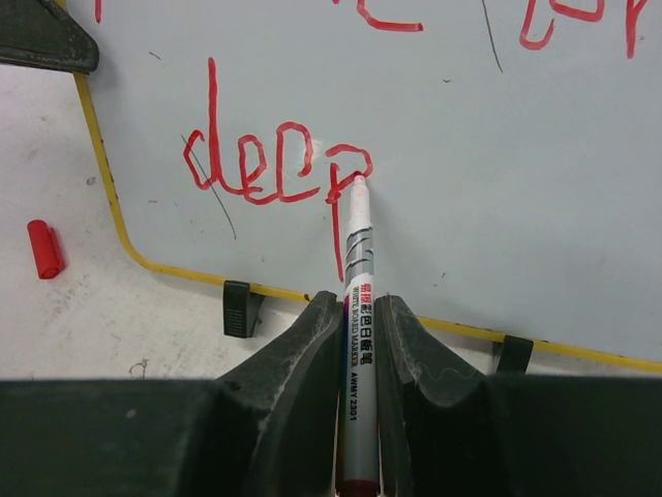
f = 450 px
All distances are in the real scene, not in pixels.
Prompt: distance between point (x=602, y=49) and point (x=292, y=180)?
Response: 13.2 cm

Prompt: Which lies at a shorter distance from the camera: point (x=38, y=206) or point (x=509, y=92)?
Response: point (x=509, y=92)

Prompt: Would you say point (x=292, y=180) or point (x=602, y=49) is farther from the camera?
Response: point (x=292, y=180)

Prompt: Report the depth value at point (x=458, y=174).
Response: 18.0 cm

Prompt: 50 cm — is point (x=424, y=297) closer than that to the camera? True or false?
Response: true

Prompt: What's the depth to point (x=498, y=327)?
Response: 20.8 cm

